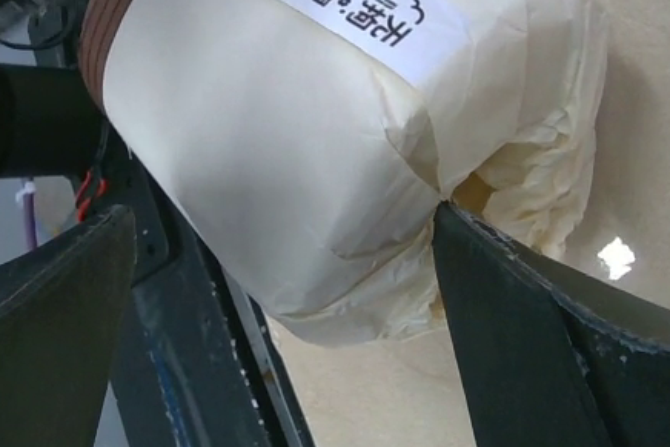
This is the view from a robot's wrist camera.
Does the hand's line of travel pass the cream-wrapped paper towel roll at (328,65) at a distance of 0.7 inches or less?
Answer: No
